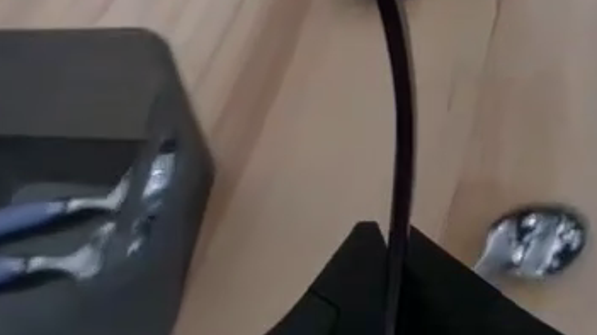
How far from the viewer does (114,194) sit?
300mm

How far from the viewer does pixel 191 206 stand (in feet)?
0.903

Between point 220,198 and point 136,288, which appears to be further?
point 220,198

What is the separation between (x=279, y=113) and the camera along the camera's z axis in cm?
31.4

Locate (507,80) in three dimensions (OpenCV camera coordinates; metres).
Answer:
(0.116, -0.048, 0.295)

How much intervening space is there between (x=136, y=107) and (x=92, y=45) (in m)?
0.044

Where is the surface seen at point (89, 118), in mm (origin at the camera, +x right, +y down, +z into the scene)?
(-114, -27, 313)

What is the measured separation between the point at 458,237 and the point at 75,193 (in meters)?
0.204

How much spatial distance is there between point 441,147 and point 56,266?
0.203m

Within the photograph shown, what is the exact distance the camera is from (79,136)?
33.0 centimetres

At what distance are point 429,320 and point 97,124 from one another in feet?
0.923

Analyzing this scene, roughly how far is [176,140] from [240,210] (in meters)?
0.057

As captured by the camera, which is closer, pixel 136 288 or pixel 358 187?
pixel 136 288

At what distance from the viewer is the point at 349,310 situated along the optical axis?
0.228ft

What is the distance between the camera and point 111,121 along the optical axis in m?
0.311

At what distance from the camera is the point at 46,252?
291 millimetres

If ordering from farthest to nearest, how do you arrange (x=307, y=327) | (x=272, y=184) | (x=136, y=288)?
(x=272, y=184) > (x=136, y=288) > (x=307, y=327)

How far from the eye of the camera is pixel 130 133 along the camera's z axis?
12.49 inches

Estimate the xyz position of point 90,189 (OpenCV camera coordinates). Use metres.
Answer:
(-0.112, 0.012, 0.309)

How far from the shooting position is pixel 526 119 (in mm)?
280

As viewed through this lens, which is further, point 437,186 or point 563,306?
point 437,186

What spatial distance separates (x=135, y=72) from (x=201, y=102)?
0.063 meters

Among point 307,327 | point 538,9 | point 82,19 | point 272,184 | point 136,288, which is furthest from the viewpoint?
point 82,19
